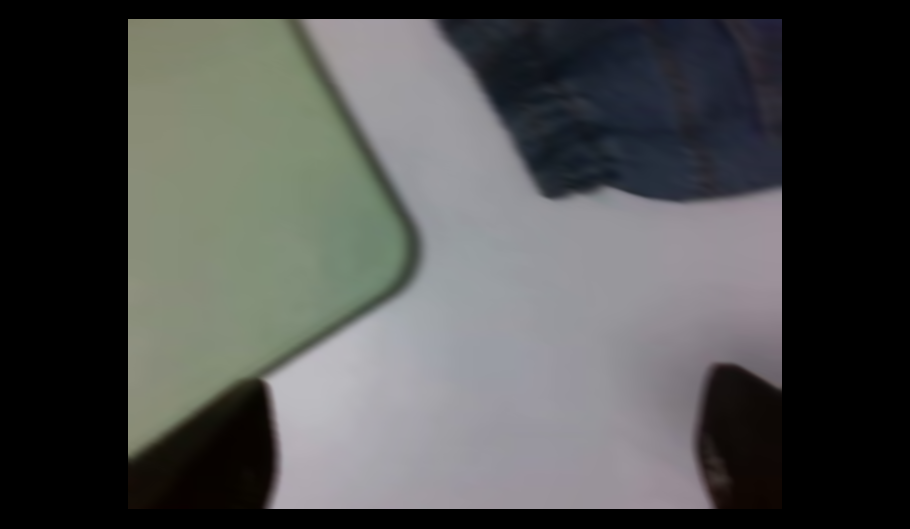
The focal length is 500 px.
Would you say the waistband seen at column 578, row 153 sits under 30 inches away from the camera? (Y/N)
Y.
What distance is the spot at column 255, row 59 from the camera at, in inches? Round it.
15 inches.
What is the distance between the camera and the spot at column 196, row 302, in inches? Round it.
14 inches.
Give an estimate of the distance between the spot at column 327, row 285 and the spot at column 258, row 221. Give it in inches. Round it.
3 inches.
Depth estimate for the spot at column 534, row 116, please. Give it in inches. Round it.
13 inches.
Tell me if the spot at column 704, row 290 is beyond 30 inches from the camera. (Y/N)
N.
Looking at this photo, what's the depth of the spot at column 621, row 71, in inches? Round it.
13 inches.
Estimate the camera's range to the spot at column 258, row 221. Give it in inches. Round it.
14 inches.
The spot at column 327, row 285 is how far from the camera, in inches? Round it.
13 inches.
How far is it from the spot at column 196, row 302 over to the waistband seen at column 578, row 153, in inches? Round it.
11 inches.
